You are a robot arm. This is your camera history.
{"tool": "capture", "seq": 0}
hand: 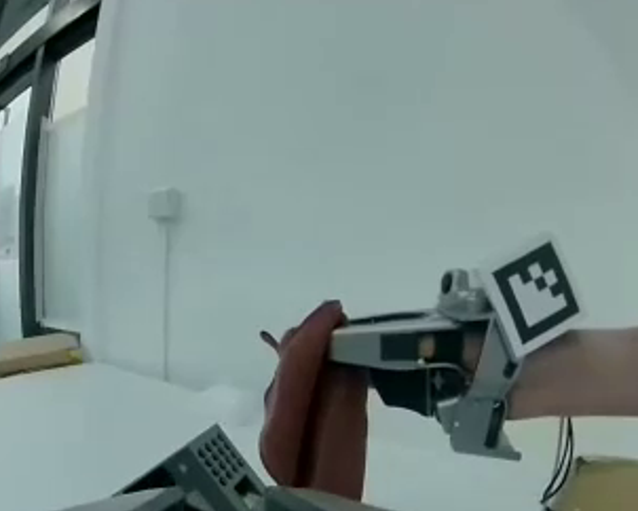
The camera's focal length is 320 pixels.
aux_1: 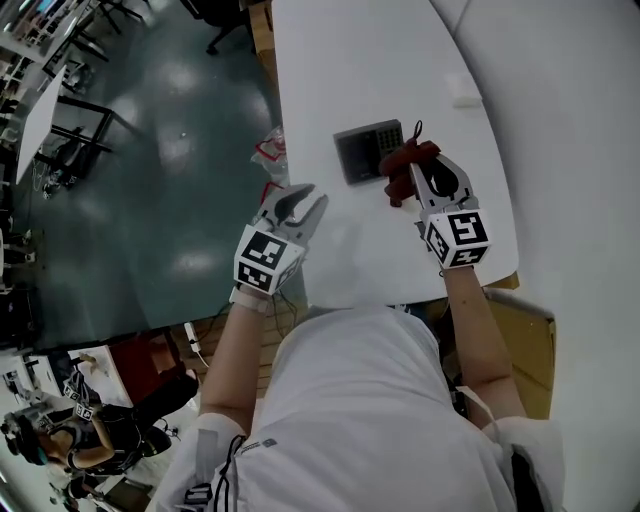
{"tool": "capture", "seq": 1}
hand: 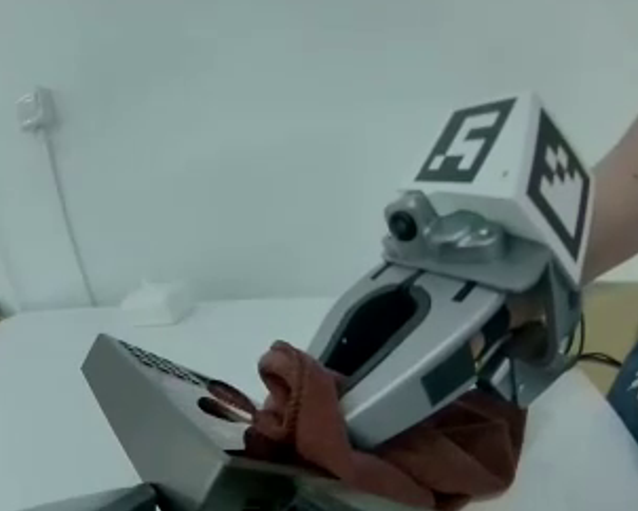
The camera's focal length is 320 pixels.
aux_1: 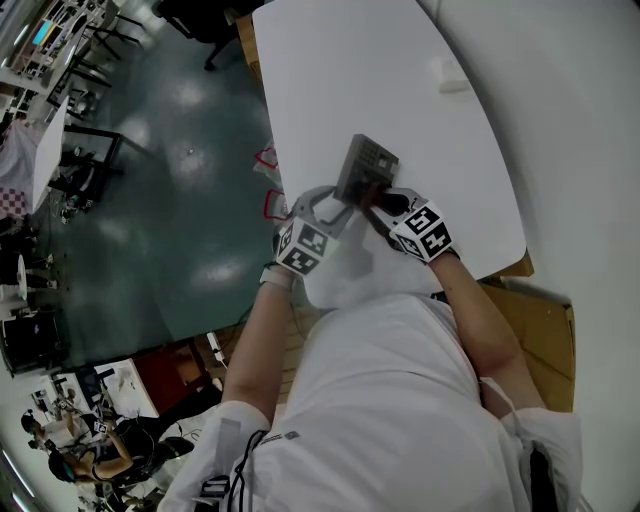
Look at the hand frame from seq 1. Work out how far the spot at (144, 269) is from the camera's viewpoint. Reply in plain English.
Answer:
Looks like 63.6 centimeters.
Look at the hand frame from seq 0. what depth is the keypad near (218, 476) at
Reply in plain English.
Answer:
Roughly 24.6 centimeters.
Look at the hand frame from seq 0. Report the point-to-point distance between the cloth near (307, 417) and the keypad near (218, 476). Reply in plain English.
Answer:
Estimated: 12.0 centimeters.
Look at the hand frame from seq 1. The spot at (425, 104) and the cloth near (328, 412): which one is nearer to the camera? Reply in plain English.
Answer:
It's the cloth near (328, 412).
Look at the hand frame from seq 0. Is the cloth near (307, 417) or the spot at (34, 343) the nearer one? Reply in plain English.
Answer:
The cloth near (307, 417).
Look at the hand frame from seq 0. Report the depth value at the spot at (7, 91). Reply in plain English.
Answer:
Roughly 162.6 centimeters from the viewpoint.
